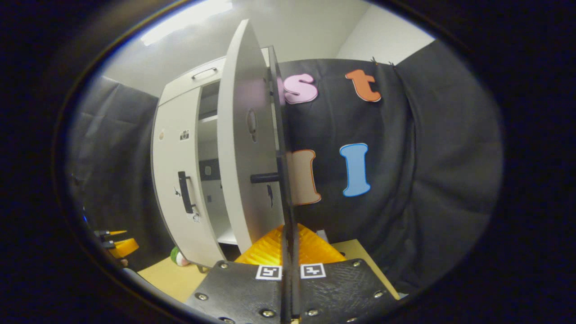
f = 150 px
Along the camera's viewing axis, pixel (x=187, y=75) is 0.353m out.
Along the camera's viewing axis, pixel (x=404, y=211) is 0.646m out.
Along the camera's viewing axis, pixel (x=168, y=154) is 0.340m out.
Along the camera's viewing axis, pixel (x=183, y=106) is 0.356m out.
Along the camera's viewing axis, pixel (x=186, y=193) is 0.345m out.
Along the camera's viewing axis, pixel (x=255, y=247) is 0.093m out.
